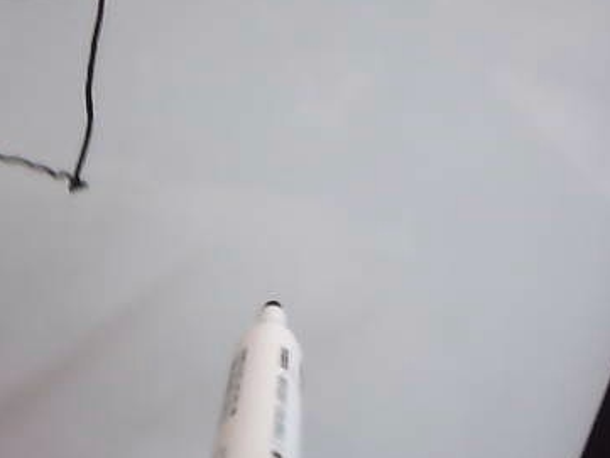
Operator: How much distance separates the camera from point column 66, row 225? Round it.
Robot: I'd estimate 13 inches.
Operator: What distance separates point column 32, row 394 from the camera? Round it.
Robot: Looks like 14 inches.
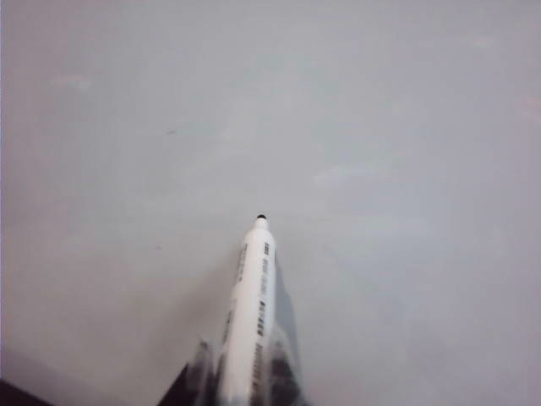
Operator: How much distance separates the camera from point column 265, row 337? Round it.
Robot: I'd estimate 4 inches.
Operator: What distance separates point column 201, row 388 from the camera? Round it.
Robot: Looks like 3 inches.
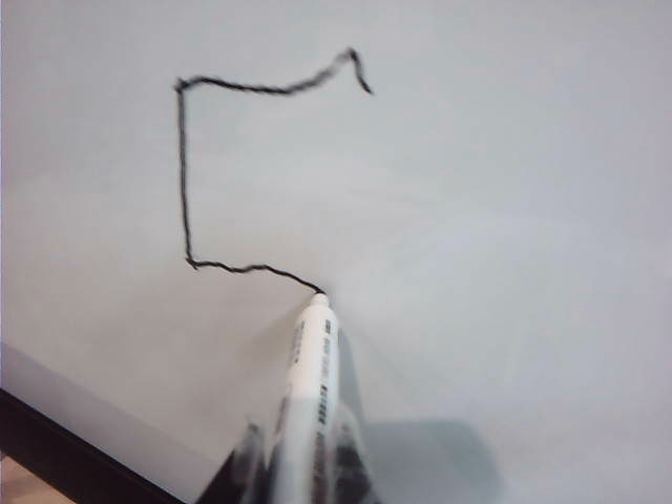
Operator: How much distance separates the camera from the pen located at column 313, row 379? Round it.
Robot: I'd estimate 5 inches.
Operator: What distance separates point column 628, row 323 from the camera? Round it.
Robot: Looks like 5 inches.
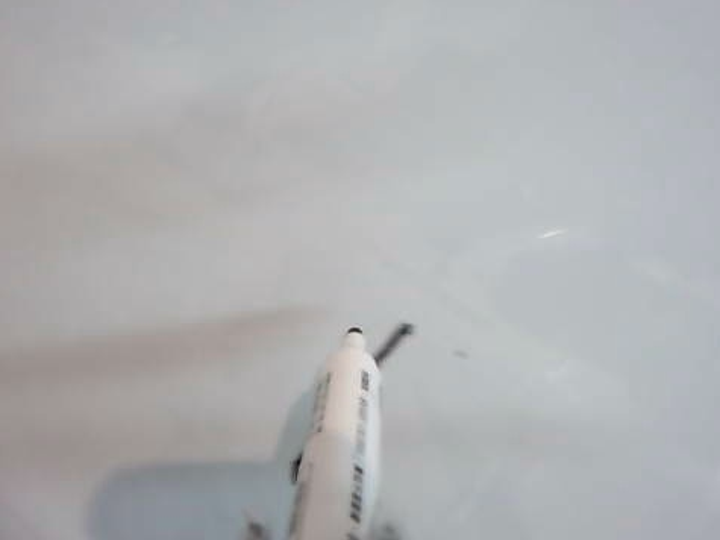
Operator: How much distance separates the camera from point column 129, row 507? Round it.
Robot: I'd estimate 13 inches.
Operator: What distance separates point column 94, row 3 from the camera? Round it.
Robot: Looks like 17 inches.
